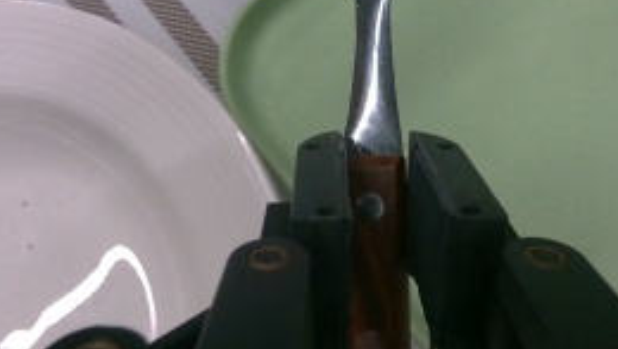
Input: What distance separates the spot at pixel (303, 281) from the fork at (374, 34)?
A. 5.4 centimeters
B. 8.0 centimeters
Output: A. 5.4 centimeters
Input: Looking at this photo, what's the depth of the fork at (374, 34)?
A. 6.9 centimeters
B. 9.8 centimeters
Output: B. 9.8 centimeters
Input: Pick the farther one: the spot at pixel (303, 281) or the spot at pixel (600, 24).
A. the spot at pixel (303, 281)
B. the spot at pixel (600, 24)
Output: B. the spot at pixel (600, 24)
Input: Along the viewing direction, how far away is the spot at pixel (8, 122)?
A. 7.6 centimeters
B. 18.7 centimeters
C. 29.4 centimeters
D. 11.9 centimeters
Output: B. 18.7 centimeters
